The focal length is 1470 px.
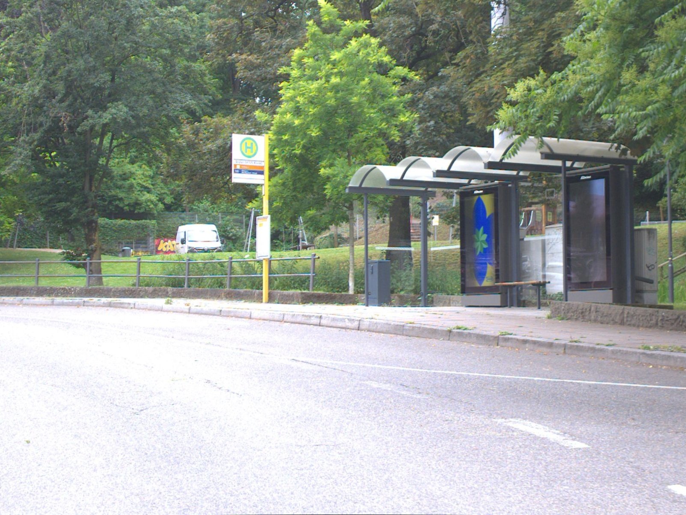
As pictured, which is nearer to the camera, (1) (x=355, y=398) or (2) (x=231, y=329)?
(1) (x=355, y=398)

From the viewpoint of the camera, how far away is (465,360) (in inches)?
681

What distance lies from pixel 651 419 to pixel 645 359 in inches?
191

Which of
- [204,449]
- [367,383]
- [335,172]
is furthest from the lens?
[335,172]

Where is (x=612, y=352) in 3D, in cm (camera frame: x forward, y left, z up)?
(1731, -317, -111)

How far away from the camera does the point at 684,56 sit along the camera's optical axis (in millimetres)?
16589

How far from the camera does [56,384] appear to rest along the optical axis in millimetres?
14566

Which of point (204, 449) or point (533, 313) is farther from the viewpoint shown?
point (533, 313)

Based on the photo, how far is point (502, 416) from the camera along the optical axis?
12012 millimetres

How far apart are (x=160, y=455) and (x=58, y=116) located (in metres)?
29.6

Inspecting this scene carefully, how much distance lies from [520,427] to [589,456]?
54.9 inches

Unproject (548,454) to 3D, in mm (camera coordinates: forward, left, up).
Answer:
(10049, -1401, -1336)

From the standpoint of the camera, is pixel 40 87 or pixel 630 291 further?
pixel 40 87

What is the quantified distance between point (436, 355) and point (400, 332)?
3444 mm

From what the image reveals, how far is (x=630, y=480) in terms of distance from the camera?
9.16 meters

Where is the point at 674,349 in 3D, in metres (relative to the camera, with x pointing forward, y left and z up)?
(17.17, -3.87, -1.06)

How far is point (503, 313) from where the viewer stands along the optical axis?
24113 millimetres

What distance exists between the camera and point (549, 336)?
19.0 m

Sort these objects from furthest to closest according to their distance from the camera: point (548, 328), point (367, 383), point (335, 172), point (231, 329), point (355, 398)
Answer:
point (335, 172), point (231, 329), point (548, 328), point (367, 383), point (355, 398)

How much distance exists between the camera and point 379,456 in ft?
33.5

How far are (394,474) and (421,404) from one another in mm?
3470

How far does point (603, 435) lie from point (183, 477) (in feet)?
11.2

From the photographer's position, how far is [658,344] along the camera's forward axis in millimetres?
18029
